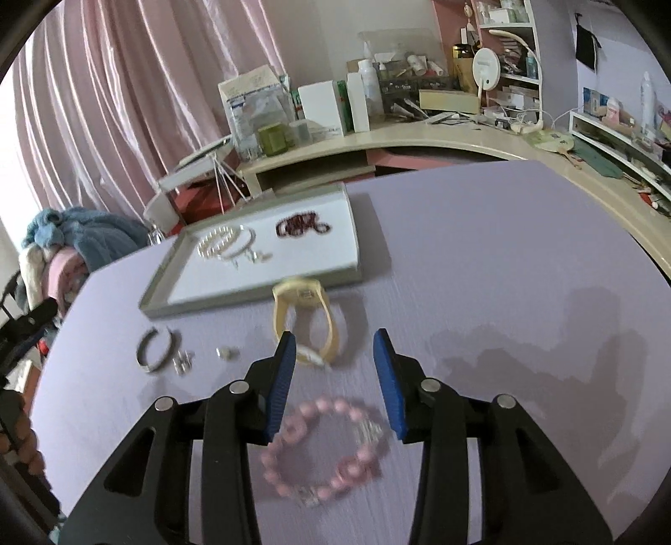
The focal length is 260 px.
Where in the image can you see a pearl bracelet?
(214, 245)

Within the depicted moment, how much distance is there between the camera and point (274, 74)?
0.67 m

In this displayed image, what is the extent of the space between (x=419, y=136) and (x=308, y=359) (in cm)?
66.6

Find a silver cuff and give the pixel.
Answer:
(155, 350)

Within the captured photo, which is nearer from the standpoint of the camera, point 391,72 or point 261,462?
point 261,462

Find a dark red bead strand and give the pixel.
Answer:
(300, 226)

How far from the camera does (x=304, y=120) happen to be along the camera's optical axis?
692mm

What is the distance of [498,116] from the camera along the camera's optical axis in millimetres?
613

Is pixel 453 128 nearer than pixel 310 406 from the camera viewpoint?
No

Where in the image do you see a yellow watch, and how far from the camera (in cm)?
(304, 323), 23.7 cm

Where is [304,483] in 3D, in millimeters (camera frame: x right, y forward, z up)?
(-21, 132, -143)

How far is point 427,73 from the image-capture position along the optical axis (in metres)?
0.74

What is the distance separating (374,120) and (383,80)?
17.8 centimetres

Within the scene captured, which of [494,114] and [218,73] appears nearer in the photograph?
[494,114]

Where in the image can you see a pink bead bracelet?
(323, 448)

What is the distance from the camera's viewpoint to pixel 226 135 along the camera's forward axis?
0.90 m

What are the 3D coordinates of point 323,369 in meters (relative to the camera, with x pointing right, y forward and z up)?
(-0.009, 0.199, -0.077)

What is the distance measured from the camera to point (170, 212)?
2.128ft

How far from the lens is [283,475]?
0.14 metres

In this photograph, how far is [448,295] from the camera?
221 mm

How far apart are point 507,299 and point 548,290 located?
53 mm

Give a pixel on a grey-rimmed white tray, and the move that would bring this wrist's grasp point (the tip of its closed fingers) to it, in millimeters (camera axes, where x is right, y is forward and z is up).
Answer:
(251, 295), offset (-87, 128, 13)

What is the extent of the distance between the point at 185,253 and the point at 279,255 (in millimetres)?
195
